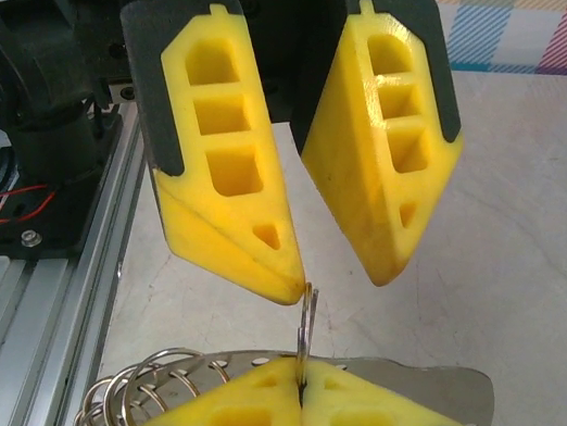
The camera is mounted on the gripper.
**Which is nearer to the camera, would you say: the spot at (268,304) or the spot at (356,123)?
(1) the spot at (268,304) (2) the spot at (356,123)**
(2) the spot at (356,123)

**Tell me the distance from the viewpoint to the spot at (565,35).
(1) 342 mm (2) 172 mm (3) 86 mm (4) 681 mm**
(4) 681 mm

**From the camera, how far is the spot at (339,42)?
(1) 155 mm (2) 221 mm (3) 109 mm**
(3) 109 mm

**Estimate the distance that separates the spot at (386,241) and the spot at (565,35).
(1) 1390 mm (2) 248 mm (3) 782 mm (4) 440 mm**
(3) 782 mm

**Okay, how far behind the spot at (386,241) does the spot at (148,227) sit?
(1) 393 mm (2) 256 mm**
(2) 256 mm

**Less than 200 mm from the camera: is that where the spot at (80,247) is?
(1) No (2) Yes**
(1) No

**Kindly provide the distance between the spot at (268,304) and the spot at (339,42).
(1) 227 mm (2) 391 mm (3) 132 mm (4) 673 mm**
(1) 227 mm

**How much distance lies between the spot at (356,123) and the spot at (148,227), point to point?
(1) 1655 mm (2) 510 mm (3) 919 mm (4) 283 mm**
(4) 283 mm

